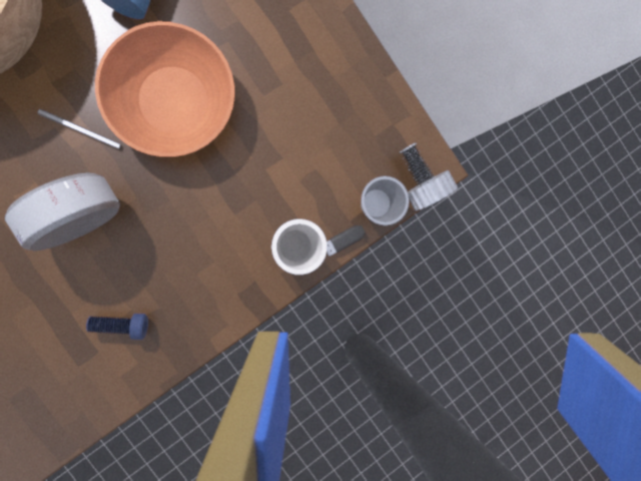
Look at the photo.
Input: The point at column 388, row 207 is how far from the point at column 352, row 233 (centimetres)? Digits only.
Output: 4.9
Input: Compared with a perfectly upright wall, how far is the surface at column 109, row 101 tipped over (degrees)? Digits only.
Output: 29
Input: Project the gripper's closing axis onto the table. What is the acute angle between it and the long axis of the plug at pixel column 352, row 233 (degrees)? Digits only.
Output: 28
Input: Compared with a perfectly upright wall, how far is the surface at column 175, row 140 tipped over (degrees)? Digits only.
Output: 49
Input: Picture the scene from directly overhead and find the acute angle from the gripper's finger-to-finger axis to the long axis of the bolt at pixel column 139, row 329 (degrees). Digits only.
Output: 4
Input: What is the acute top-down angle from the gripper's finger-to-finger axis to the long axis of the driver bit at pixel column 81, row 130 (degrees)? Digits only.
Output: 23
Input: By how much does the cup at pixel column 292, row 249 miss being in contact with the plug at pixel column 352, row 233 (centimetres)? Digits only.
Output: 0.9
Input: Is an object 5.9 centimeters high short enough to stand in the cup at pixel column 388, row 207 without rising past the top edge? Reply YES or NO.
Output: NO
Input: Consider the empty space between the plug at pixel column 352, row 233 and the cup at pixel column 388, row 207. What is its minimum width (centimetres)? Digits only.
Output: 1.1
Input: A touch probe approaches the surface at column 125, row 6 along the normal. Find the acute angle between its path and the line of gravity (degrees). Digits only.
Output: 90
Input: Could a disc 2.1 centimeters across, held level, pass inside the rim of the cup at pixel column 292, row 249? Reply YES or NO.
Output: YES
